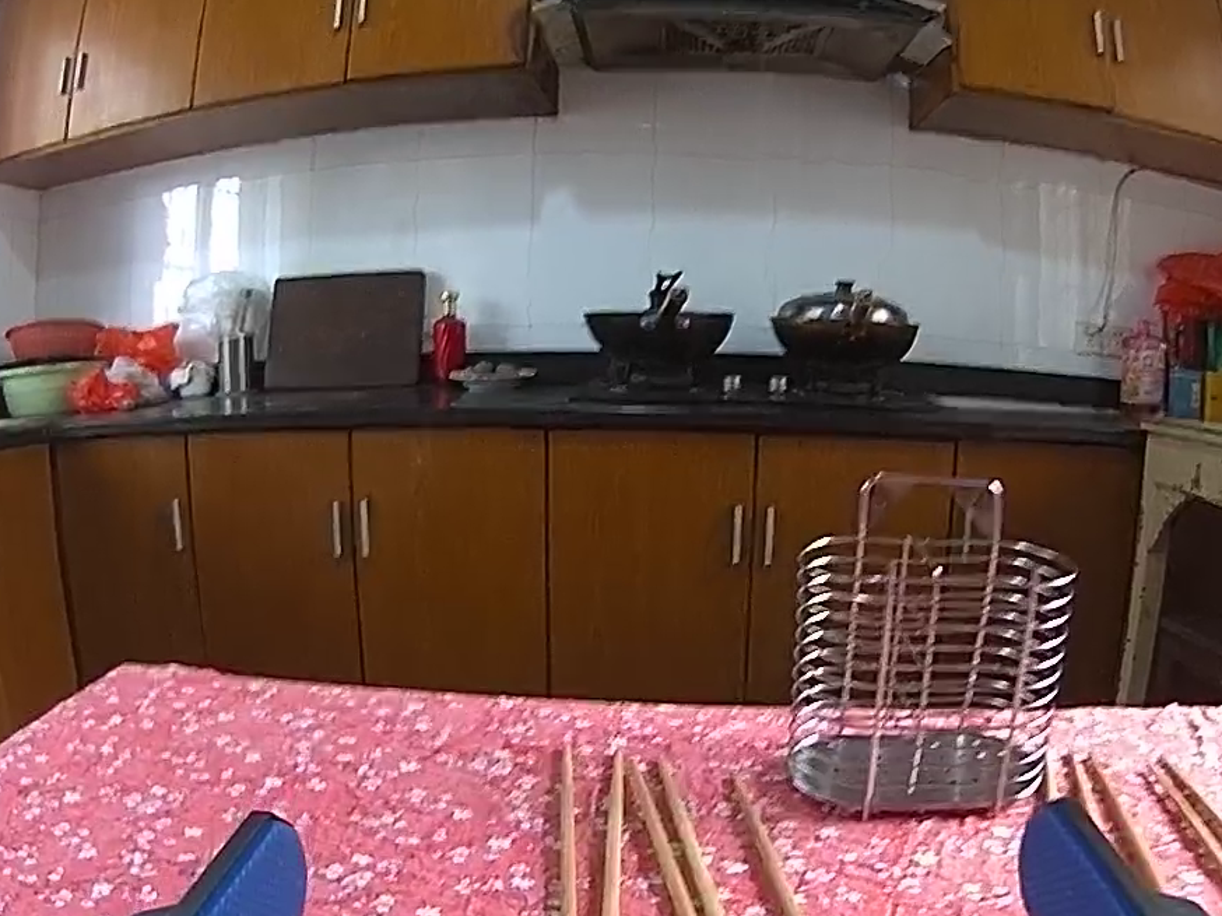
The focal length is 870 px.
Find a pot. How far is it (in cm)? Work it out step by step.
Position in the image: (849, 329)
Opposite edges: (787, 300), (897, 359)
Span in the image = √((897 − 787)² + (359 − 300)²) = 125 px
Actual span ≈ 25.8 cm
Depth = focal length × actual span ÷ span in the image = 870 × 25.8 ÷ 125 = 179.6 cm
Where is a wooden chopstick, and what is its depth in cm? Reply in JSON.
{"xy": [748, 809], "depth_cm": 42.9}
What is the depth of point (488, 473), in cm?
154.8
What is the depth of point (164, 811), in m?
0.389
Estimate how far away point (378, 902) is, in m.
0.342
